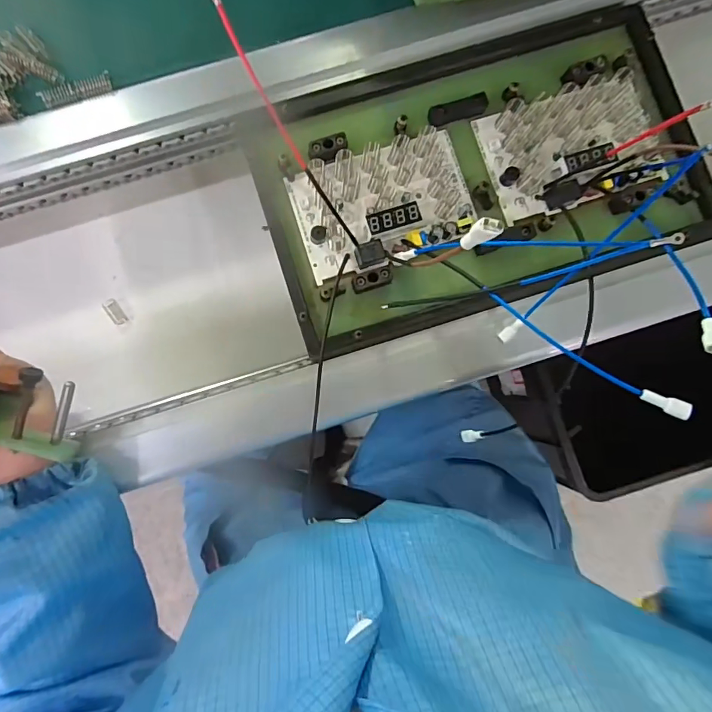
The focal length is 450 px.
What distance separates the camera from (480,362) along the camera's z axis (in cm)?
34.9

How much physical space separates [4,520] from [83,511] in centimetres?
4.2

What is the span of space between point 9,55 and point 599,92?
0.454 meters

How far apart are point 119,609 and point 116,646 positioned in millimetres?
27

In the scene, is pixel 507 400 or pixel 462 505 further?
pixel 507 400

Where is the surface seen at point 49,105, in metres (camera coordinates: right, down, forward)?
(-0.241, -0.197, 0.322)

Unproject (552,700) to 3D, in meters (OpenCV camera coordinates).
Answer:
(0.088, 0.156, 0.217)

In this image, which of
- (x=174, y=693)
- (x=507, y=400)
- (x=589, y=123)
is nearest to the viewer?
(x=174, y=693)

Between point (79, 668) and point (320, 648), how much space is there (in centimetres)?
19.3

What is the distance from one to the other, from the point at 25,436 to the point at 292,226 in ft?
0.756

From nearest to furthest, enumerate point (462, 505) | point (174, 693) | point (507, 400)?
point (174, 693) < point (462, 505) < point (507, 400)

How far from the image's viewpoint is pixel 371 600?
0.812 feet

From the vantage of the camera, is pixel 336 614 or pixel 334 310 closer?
pixel 336 614

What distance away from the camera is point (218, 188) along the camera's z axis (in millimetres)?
450

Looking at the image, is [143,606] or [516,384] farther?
[516,384]

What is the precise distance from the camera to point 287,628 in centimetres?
24.2

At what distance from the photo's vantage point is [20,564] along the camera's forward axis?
248 millimetres

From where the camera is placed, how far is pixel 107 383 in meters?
0.418

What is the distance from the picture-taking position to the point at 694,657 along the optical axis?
0.687ft

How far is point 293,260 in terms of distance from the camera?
0.342 metres

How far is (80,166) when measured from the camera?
0.333 meters

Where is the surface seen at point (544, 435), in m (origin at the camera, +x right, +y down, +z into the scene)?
(0.355, 0.150, 0.900)

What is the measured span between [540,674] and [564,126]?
0.372m
